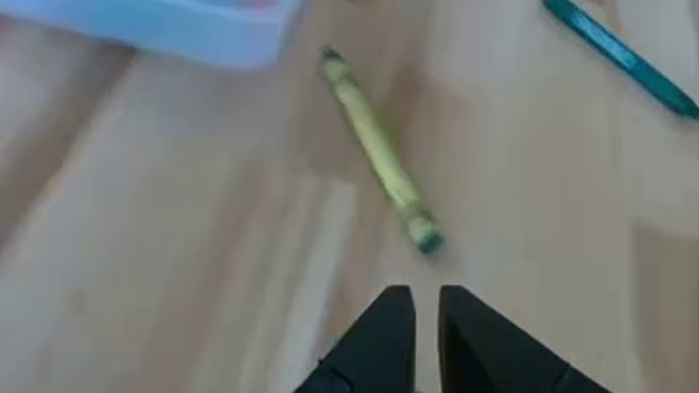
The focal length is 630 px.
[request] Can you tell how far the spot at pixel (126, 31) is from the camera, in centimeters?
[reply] 21.7 centimeters.
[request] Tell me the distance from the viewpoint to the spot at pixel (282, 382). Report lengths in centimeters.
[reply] 17.4 centimeters.
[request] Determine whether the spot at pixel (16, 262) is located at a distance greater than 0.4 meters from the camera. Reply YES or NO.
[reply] NO.
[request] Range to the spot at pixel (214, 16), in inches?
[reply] 8.1 inches.
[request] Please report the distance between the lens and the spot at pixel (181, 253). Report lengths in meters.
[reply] 0.192 meters.
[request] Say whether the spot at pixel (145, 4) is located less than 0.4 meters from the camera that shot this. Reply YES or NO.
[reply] YES.
